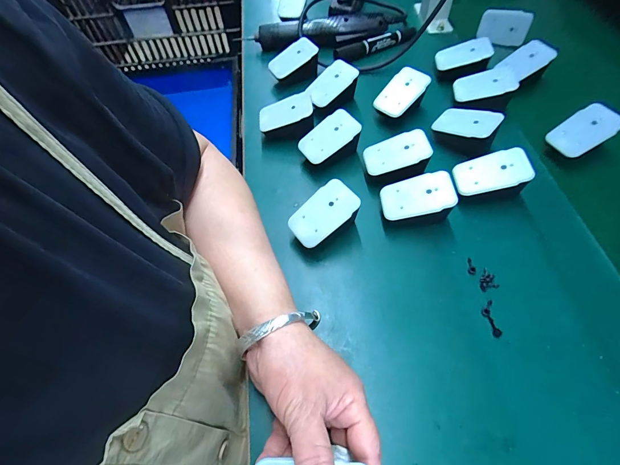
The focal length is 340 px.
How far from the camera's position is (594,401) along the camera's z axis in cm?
26.2

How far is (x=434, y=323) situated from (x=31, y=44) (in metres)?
0.328

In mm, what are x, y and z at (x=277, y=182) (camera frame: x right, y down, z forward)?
(-38, -60, 403)

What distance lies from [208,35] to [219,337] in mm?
881

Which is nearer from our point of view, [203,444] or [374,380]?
[203,444]

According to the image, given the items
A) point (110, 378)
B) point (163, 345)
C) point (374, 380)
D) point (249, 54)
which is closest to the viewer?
point (110, 378)

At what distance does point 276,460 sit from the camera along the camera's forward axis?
19.9 centimetres

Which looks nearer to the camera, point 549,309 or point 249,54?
point 549,309

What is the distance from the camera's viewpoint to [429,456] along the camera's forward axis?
249mm

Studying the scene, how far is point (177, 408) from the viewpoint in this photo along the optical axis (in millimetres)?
194

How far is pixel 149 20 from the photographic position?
2.736 ft

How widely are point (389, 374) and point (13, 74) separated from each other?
0.310 metres

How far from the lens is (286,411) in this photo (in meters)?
0.202

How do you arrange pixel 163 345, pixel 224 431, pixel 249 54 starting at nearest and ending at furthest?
pixel 163 345 < pixel 224 431 < pixel 249 54

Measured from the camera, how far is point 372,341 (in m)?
0.300

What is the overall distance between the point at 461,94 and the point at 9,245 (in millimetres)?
458

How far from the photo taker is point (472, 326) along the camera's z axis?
0.976 ft

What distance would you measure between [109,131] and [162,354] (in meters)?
0.130

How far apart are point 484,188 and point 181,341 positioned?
31.0 centimetres

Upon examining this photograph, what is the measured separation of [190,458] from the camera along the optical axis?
0.209 m

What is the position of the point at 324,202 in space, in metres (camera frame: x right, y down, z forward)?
(0.014, -0.030, 0.333)

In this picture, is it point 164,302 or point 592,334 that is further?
point 592,334

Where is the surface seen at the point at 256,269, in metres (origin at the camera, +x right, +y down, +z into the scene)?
(-0.040, 0.028, 0.254)
